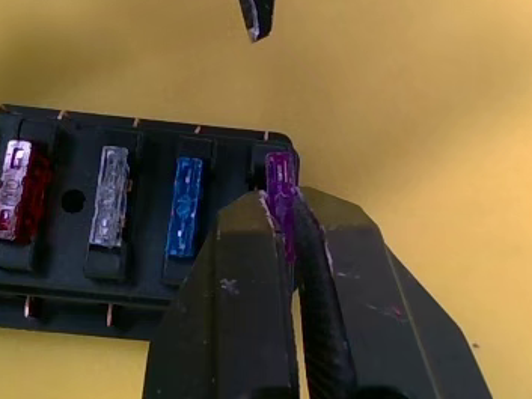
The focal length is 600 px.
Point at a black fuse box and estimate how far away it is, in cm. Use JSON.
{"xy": [55, 282], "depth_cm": 12.5}
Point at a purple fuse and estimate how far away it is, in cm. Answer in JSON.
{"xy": [279, 164], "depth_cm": 12.5}
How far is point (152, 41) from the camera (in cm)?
16.0
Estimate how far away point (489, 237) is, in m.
0.152
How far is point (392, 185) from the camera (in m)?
0.154
